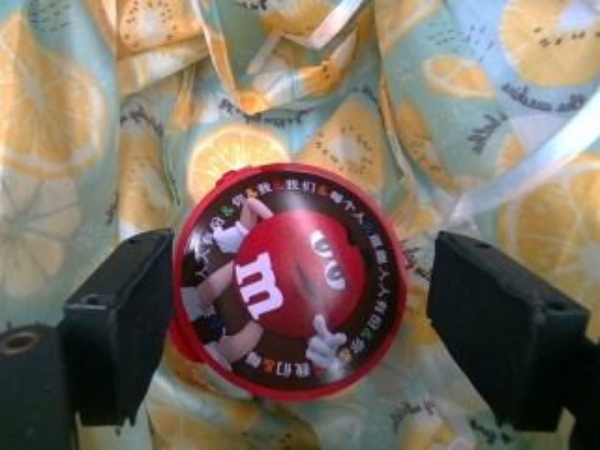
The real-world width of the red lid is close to 57 mm.
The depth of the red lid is 106 mm.
